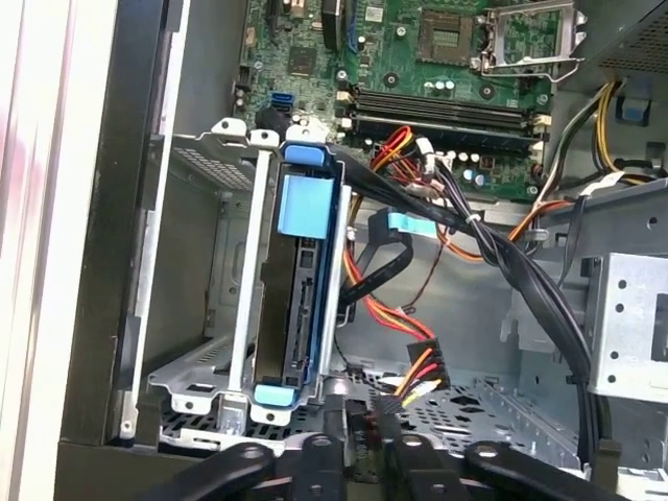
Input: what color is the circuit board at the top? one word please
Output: green
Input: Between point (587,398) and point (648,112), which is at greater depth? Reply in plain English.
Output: Out of point (587,398) and point (648,112), the one further from the camera is point (648,112).
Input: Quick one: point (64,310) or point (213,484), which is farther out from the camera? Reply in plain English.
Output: Ranking point (213,484) and point (64,310) by depth, the farther comes out as point (64,310).
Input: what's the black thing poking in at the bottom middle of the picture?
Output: a robot gripper
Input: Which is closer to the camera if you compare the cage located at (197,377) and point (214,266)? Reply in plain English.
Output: For the cage located at (197,377) versus point (214,266), closer to the camera is the cage located at (197,377).
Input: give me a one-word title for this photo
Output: computer
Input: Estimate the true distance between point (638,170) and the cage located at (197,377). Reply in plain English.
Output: The distance separating point (638,170) and the cage located at (197,377) is roughly 14.0 in.
